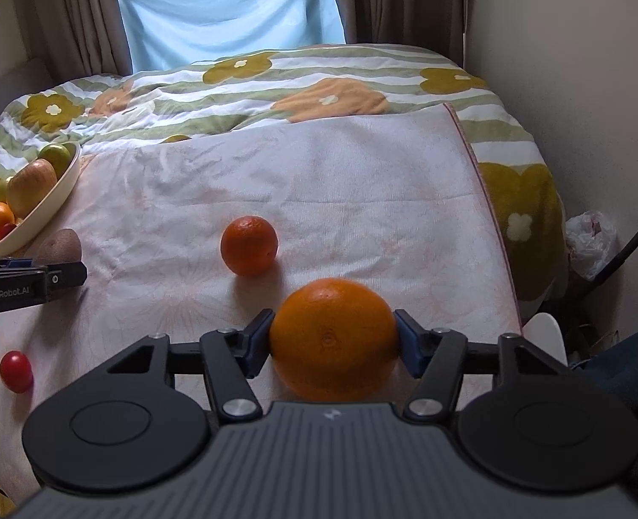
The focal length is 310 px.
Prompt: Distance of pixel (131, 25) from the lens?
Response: 111.3 centimetres

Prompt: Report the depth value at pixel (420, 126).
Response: 28.5 centimetres

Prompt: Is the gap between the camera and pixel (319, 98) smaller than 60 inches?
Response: Yes

